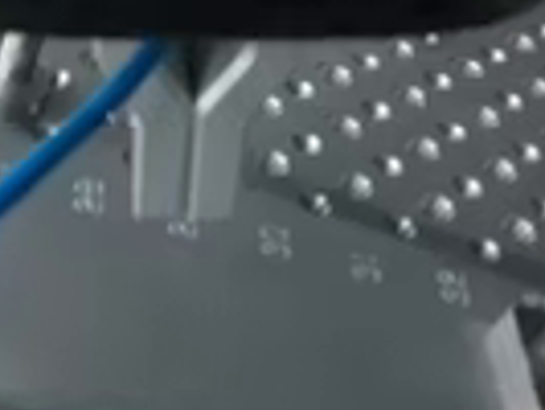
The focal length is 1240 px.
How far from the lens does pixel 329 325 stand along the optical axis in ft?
0.807

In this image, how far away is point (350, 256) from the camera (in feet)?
0.864

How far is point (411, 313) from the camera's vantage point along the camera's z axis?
258 mm

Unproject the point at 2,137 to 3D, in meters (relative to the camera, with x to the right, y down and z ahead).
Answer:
(-0.054, -0.013, 0.246)

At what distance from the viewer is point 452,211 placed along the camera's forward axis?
28.9 cm

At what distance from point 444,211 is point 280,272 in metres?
0.054

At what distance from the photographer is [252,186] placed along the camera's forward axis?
0.874 ft

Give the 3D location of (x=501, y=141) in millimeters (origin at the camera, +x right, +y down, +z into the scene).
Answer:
(56, -16, 318)

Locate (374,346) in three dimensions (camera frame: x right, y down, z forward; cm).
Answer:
(1.9, 2.7, 24.7)

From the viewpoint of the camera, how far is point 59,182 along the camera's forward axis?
244 mm

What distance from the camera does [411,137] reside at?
0.996ft

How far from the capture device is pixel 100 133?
0.848 feet

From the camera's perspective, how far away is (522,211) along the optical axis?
0.984 ft
